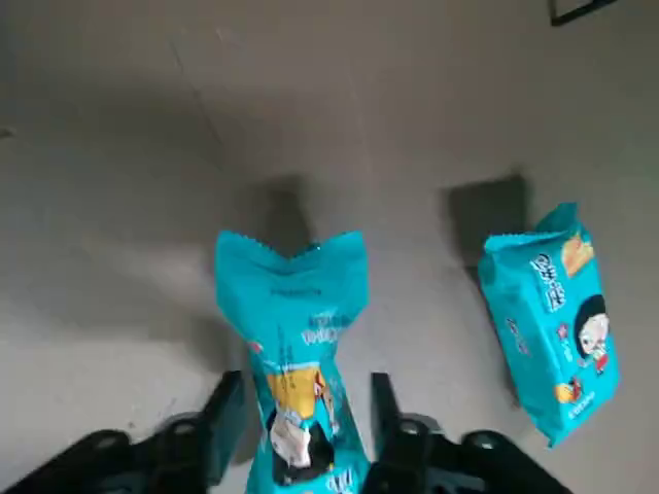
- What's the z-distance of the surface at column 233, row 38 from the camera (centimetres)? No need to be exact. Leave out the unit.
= 15
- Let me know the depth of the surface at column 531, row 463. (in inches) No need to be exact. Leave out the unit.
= 4
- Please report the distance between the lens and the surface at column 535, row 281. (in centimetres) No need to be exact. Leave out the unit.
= 18
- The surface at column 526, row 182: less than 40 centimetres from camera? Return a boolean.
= True
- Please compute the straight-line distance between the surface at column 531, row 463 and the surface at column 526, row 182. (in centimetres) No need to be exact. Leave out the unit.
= 16
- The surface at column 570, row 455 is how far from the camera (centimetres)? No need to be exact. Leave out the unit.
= 25
